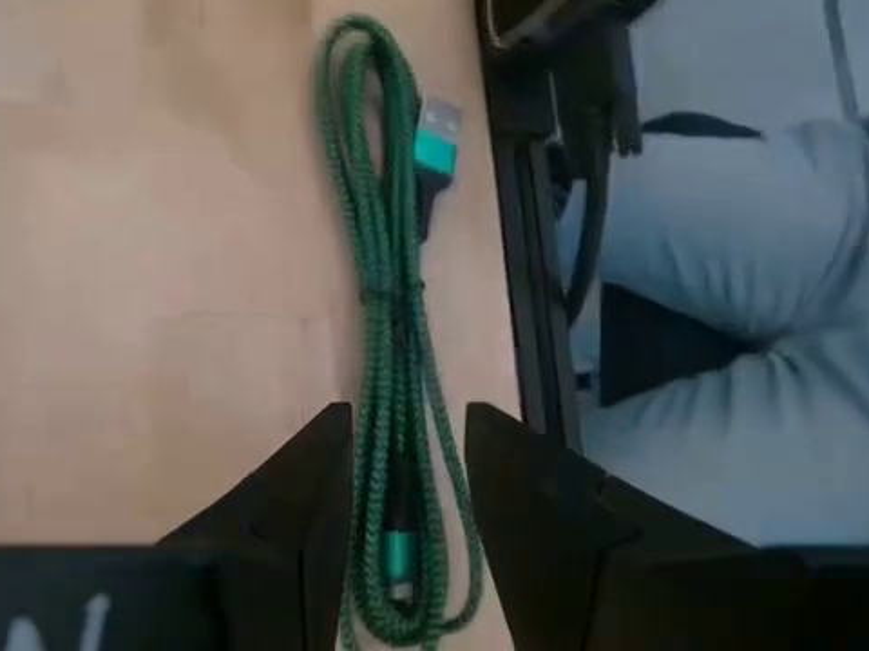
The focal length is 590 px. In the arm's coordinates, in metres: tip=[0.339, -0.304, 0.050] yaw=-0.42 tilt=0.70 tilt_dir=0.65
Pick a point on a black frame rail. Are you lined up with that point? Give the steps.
Black frame rail: pixel (527, 272)
Where the gripper would land, going straight down: (332, 446)
Offset right in the picture: about 0.059 m
Offset up in the picture: about 0.054 m
Picture right, in the arm's axes = (cos(yaw), sin(yaw)) = (cos(-0.42), sin(-0.42)) = (0.913, -0.408)
Picture up, in the arm's axes = (-sin(yaw), cos(yaw)) = (0.408, 0.913)
Move = offset right * picture right + offset up * picture up = 0.059 * (0.913, -0.408) + 0.054 * (0.408, 0.913) = (0.076, 0.025) m
Target = tip + move = (0.339, -0.304) + (0.076, 0.025) = (0.415, -0.279) m
Distance to move = sqrt(0.076^2 + 0.025^2) = 0.080 m
Lined up (within 0.02 m)? 0.080 >= 0.02, so no
